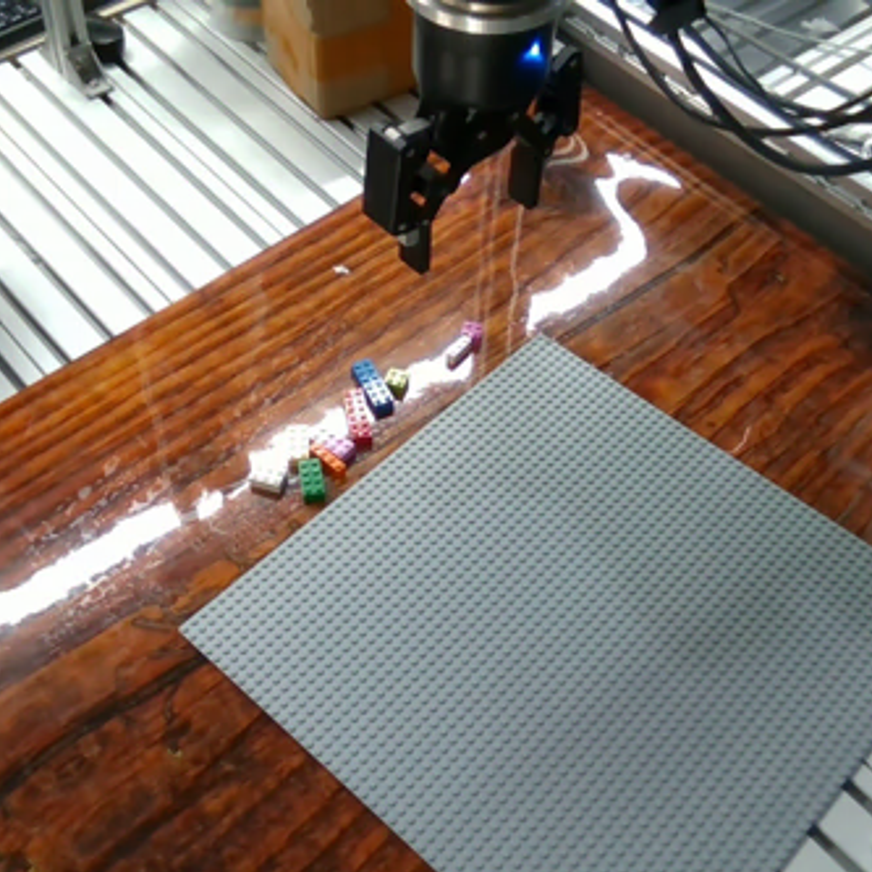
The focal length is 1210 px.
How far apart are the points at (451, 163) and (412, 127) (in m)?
0.03
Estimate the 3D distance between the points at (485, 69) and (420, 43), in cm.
3.9
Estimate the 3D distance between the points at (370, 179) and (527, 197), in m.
0.13
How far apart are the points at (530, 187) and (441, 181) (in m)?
0.10
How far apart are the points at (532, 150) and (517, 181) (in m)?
0.03
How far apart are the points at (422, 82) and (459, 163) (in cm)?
5.0
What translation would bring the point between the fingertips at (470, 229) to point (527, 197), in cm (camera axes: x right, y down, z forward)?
3.6, -2.2, 1.1
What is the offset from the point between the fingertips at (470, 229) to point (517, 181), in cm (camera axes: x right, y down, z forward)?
3.0, -3.1, 1.1
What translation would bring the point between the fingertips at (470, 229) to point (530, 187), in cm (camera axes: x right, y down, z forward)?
3.7, -2.6, 0.4
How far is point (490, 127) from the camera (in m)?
0.66
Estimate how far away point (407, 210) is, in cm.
67.8
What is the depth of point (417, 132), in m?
0.65
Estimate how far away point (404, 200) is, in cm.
66.3
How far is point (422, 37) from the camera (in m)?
0.62
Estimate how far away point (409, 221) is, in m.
0.69
